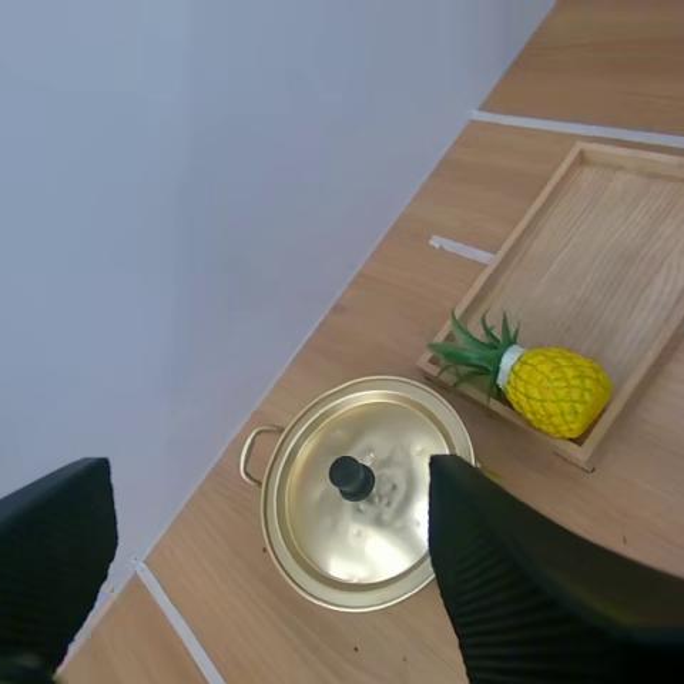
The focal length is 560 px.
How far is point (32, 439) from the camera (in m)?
0.436
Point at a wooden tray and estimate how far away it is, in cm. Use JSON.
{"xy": [630, 234], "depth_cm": 45.7}
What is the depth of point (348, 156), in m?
0.538
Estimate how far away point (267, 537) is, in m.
0.410
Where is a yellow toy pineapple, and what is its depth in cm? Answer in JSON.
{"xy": [557, 388], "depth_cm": 37.0}
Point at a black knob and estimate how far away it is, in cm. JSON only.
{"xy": [355, 480], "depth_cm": 37.7}
